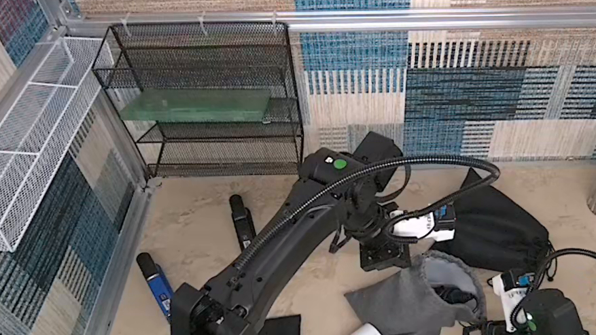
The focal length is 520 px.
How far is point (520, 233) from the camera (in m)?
1.011
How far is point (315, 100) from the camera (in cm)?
113.8
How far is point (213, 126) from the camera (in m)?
1.179
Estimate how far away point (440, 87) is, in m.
1.114
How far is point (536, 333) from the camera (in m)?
0.693
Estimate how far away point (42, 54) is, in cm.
88.3
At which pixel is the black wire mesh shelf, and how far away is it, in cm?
(194, 98), 108.9 cm
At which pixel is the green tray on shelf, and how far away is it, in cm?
(162, 106), 100.6 cm
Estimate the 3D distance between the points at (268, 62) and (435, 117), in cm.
38.8
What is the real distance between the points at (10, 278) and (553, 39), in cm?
106.2
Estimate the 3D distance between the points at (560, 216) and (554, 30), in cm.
39.2
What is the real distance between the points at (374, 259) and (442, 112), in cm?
54.0
